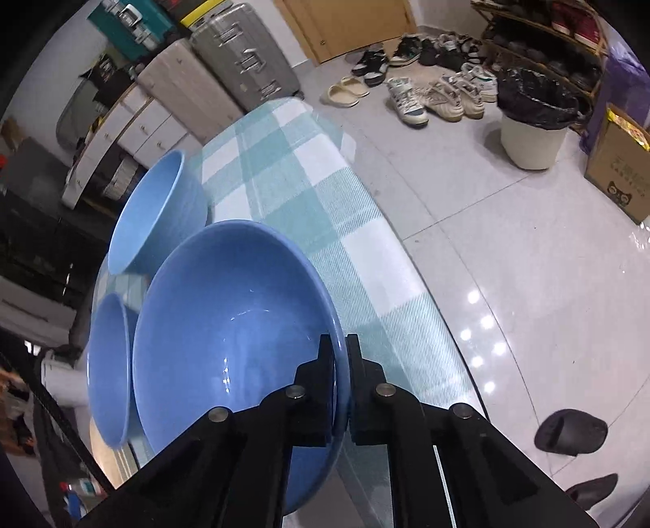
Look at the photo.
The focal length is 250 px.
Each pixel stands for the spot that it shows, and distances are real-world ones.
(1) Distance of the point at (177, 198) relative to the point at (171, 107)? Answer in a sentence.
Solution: The distance from the point at (171, 107) to the point at (177, 198) is 127.3 centimeters.
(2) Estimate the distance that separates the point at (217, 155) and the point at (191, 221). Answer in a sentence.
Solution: A string stretched from the point at (217, 155) to the point at (191, 221) would measure 20.2 centimeters.
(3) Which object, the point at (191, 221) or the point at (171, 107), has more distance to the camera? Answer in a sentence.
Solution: Of the point at (191, 221) and the point at (171, 107), the more remote from the camera is the point at (171, 107).
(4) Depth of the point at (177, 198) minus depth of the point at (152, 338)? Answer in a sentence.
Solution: Along the optical axis, the point at (177, 198) is offset behind the point at (152, 338) by 4.0 centimeters.
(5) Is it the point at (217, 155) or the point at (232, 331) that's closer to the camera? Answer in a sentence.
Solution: Depth-wise, of the point at (217, 155) and the point at (232, 331), the nearer is the point at (232, 331).
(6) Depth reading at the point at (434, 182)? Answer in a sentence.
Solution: The camera is separated from the point at (434, 182) by 69.8 centimeters.
